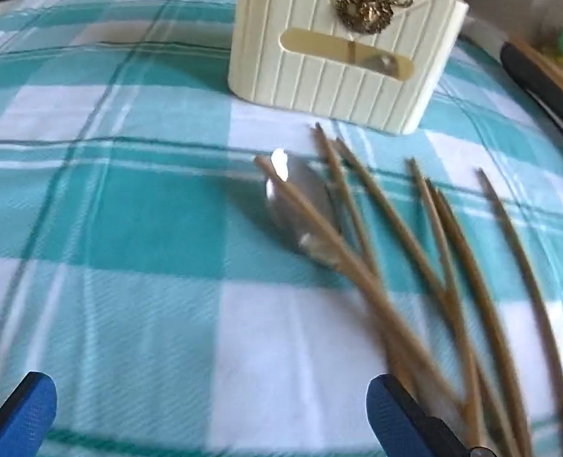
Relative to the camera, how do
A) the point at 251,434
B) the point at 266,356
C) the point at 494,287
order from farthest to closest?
1. the point at 494,287
2. the point at 266,356
3. the point at 251,434

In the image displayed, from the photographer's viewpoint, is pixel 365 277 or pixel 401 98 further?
pixel 401 98

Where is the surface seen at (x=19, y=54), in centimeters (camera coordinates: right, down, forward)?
(-25.8, -19.4, 28.9)

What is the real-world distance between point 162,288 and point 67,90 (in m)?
0.201

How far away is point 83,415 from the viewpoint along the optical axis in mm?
113

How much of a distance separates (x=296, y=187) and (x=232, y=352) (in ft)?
0.289

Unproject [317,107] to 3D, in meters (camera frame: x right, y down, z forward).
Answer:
(0.030, -0.092, 0.276)

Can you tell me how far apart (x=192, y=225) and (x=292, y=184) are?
0.055m

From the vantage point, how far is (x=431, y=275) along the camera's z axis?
195mm

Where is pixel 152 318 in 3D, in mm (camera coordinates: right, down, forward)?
(-54, 38, 147)

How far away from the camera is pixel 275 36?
0.232 metres

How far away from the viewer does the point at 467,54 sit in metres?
0.582

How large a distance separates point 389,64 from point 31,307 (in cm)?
26.6

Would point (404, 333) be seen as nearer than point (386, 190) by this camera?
Yes

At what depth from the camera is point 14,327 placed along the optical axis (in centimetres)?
12.6

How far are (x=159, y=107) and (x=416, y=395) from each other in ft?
0.786

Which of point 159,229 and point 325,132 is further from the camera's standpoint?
point 325,132

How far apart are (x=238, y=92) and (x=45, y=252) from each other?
18.5 centimetres

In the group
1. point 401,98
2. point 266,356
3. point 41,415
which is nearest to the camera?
point 41,415

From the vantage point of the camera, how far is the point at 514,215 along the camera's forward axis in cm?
26.9

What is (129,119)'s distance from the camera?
234 mm

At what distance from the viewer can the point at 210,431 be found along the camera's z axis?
0.123 metres

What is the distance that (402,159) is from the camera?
27.1cm
